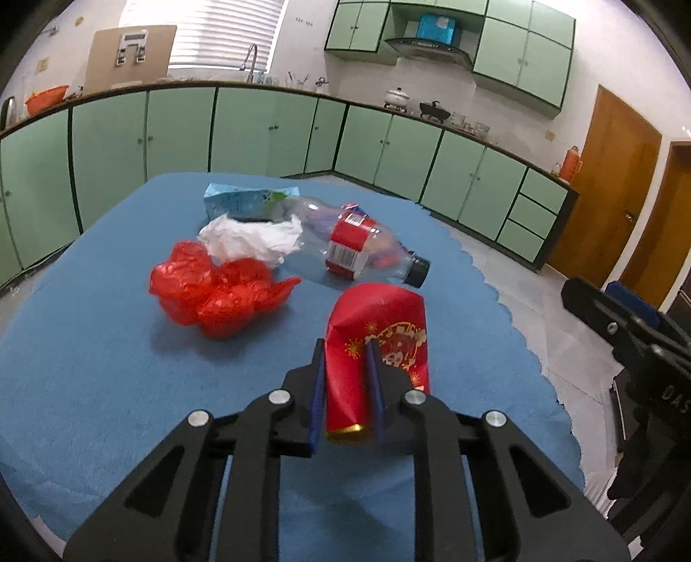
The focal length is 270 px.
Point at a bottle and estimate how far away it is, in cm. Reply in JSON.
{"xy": [356, 247], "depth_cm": 22.5}
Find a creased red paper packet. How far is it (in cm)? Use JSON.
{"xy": [387, 313], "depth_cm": 11.9}
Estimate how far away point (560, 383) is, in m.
0.878
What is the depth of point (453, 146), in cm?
176.3
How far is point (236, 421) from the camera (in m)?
0.067
